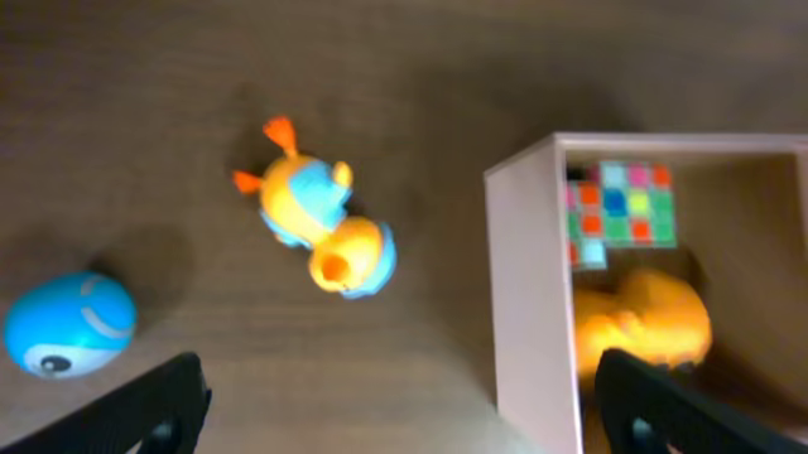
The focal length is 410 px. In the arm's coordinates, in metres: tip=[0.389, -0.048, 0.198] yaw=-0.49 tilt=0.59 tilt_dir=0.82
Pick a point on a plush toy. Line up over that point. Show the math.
Plush toy: pixel (301, 188)
Where the gripper would land: (353, 305)
Gap right in the picture ~ -0.036 m
Gap up in the picture ~ 0.074 m
Picture right, in the arm's axes = (cos(yaw), sin(yaw)) = (cos(-0.49), sin(-0.49)) = (0.882, -0.471)
Picture up, in the arm's axes = (-sin(yaw), cos(yaw)) = (0.471, 0.882)
Move = gap right * picture right + gap up * picture up = -0.036 * (0.882, -0.471) + 0.074 * (0.471, 0.882) = (0.003, 0.082) m
Target = tip + move = (0.389, -0.048) + (0.003, 0.082) = (0.392, 0.034) m
Length of the move = sqrt(0.003**2 + 0.082**2) = 0.082 m
Lined up before the move (within 0.02 m)? 0.082 >= 0.02, so no
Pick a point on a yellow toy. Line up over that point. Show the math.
Yellow toy: pixel (649, 320)
Where the gripper would land: (353, 305)
Gap right in the picture ~ 0.190 m
Gap up in the picture ~ -0.006 m
Picture right, in the arm's axes = (cos(yaw), sin(yaw)) = (cos(-0.49), sin(-0.49)) = (0.882, -0.471)
Picture up, in the arm's axes = (-sin(yaw), cos(yaw)) = (0.471, 0.882)
Move = gap right * picture right + gap up * picture up = 0.190 * (0.882, -0.471) + (-0.006) * (0.471, 0.882) = (0.165, -0.095) m
Target = tip + move = (0.389, -0.048) + (0.165, -0.095) = (0.554, -0.143) m
Length of the move = sqrt(0.165**2 + (-0.095)**2) = 0.190 m
Lined up before the move (within 0.02 m)? 0.190 >= 0.02, so no
